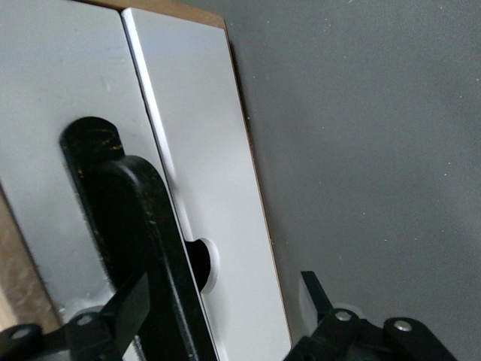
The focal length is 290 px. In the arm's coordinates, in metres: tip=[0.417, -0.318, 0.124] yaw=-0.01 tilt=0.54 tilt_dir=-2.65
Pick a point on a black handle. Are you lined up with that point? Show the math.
Black handle: at (143, 225)
Spot straight below the gripper: (224, 293)
Error right in the picture: about -0.021 m
Error up in the picture: about 0.054 m
Picture right, in the arm's axes = (cos(yaw), sin(yaw)) = (cos(-0.01), sin(-0.01)) = (1.000, -0.010)
Picture up, in the arm's axes = (-sin(yaw), cos(yaw)) = (0.010, 1.000)
Move = error right * picture right + error up * picture up = -0.021 * (1.000, -0.010) + 0.054 * (0.010, 1.000) = (-0.020, 0.054) m
Target = tip + move = (0.417, -0.318) + (-0.020, 0.054) = (0.397, -0.264) m
Distance to move = sqrt((-0.020)^2 + 0.054^2) = 0.058 m
Lined up (within 0.02 m)? 0.058 >= 0.02, so no
